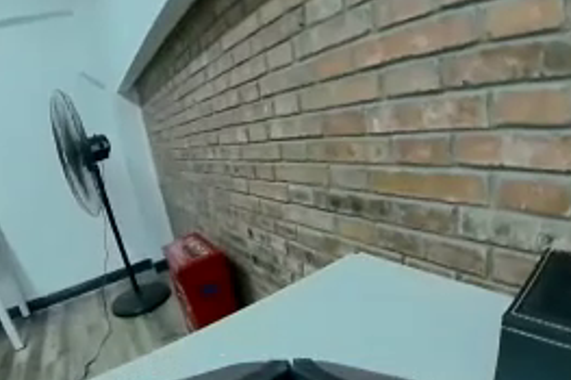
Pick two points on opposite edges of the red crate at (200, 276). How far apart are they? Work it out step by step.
Actual size ≈ 27.4 cm
Edges: (173, 289), (229, 266)
Size in the image = sqrt((229 - 173)^2 + (289 - 266)^2) = 61 px
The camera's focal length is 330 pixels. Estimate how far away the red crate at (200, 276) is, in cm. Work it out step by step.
Distance = focal length * actual size / size in the image = 330 * 27.4 / 61 = 148.2 cm
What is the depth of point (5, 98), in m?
2.03
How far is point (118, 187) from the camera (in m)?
2.61
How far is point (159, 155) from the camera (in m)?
2.35
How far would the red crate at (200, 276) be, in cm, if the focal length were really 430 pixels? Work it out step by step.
Distance = focal length * actual size / size in the image = 430 * 27.4 / 61 = 193.1 cm
